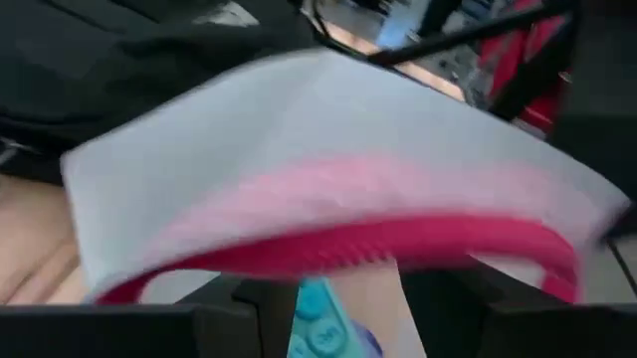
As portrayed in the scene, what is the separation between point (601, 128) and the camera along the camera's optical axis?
79mm

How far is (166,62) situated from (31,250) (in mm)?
146

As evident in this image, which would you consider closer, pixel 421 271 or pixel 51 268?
pixel 421 271

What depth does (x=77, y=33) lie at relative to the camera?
238 mm

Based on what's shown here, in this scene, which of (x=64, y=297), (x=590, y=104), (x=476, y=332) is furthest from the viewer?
(x=64, y=297)

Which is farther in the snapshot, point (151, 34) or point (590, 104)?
point (151, 34)

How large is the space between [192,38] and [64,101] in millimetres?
85

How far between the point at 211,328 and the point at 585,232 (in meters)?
0.09

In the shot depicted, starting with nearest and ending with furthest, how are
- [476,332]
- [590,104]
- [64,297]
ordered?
1. [476,332]
2. [590,104]
3. [64,297]

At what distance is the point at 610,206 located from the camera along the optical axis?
78 mm

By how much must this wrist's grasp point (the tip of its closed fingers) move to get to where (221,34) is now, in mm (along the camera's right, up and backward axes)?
(-78, 120, -108)

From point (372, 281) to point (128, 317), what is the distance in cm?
26.6

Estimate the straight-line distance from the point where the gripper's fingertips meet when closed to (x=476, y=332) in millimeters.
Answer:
53

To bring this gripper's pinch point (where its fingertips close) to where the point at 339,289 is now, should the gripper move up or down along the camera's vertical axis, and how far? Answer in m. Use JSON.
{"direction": "down", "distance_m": 0.069}

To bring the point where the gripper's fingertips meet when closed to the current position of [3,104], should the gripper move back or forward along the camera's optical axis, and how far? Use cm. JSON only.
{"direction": "forward", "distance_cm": 7.1}

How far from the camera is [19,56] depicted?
0.21 metres

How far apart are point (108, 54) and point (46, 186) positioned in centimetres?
10.8

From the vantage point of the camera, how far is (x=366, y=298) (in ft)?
0.88

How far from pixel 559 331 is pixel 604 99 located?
0.232 ft

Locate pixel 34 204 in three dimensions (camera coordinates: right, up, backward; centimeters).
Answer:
(-19.7, -1.5, -21.8)

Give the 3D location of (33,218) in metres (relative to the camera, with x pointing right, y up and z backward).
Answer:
(-0.192, -0.024, -0.212)

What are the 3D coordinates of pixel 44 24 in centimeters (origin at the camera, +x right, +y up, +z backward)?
(-20.8, 11.9, -24.0)

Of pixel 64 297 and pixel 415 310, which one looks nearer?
pixel 415 310

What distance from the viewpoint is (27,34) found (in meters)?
0.23

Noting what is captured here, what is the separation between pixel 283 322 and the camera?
7.7 centimetres

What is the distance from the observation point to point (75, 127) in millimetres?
188

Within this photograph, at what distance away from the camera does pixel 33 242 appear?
0.667 ft
